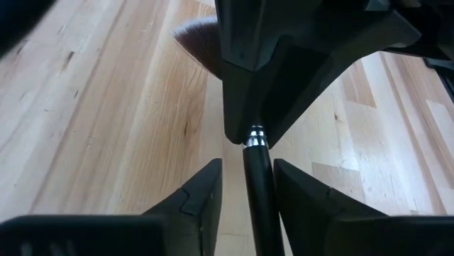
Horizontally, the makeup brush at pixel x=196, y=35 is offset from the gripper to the left.
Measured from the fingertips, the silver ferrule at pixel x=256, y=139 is 15 millimetres away.
